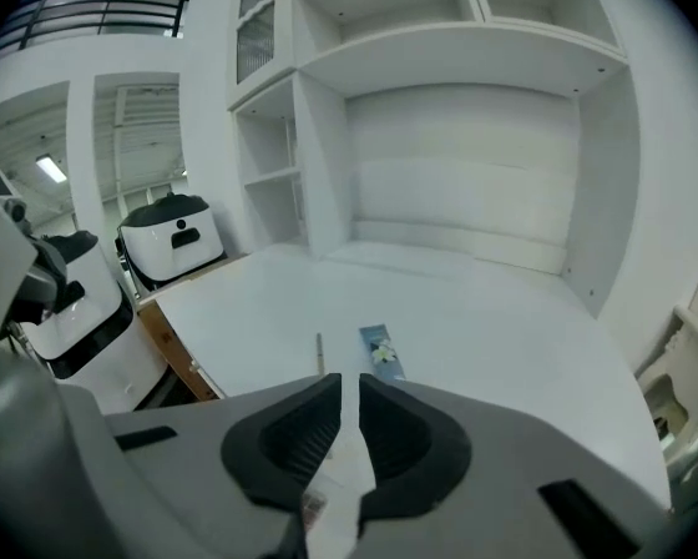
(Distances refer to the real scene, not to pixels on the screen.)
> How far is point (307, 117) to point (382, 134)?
24.7 centimeters
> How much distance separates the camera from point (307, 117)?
37.4 centimeters
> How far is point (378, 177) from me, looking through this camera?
56.7 centimeters
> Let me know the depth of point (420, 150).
47.1 centimeters
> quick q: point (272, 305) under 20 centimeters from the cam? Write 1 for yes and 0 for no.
0
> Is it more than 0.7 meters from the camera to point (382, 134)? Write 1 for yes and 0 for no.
0
